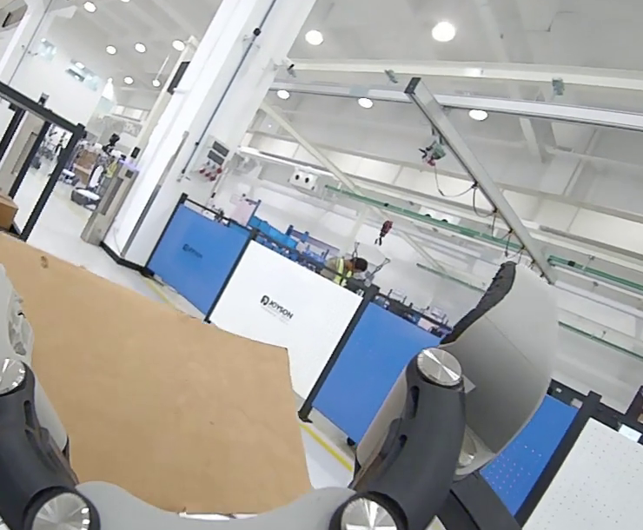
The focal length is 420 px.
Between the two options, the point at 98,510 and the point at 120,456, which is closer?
the point at 98,510

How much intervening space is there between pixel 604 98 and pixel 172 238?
13.472 feet

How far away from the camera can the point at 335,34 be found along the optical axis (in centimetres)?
498.0

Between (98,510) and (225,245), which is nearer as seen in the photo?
(98,510)

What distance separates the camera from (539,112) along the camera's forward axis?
12.969 feet

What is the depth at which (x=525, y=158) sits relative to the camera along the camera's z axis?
5621mm

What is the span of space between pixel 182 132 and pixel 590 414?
11.385 feet

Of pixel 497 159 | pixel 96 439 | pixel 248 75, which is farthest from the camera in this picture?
pixel 497 159

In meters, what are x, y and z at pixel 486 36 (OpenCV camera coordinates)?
(1.600, -2.258, 4.396)

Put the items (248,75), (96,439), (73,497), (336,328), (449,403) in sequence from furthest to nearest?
(248,75), (336,328), (96,439), (449,403), (73,497)

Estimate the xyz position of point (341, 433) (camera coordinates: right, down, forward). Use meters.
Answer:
(0.089, 1.138, 2.953)

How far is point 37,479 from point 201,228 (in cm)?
391.2

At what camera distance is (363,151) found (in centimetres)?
588.9

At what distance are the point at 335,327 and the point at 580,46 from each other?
347.1 cm

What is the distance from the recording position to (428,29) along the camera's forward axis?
4587 millimetres

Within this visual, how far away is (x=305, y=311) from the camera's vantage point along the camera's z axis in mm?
3039

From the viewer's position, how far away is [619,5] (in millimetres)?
3534

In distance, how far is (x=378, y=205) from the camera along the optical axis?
5.815 meters

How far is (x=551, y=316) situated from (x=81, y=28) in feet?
24.191

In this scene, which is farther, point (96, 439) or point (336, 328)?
point (336, 328)

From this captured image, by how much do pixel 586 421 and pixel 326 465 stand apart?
53.01 inches

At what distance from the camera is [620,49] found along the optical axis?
3923 millimetres

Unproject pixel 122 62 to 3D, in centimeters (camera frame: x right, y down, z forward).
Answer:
(-307.7, -308.4, 589.7)
